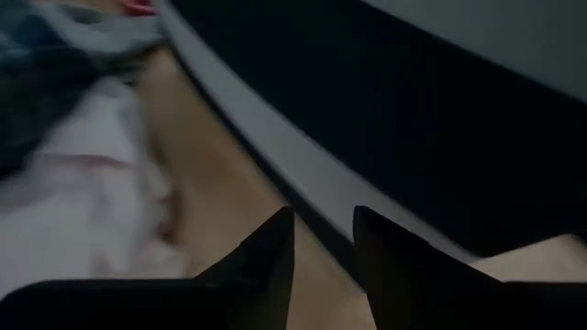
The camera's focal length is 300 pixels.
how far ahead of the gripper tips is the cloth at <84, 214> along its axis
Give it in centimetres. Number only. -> 7.5
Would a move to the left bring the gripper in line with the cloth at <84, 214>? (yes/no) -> Yes.
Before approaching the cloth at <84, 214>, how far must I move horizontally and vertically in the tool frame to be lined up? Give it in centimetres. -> left 15.0 / down 4.2
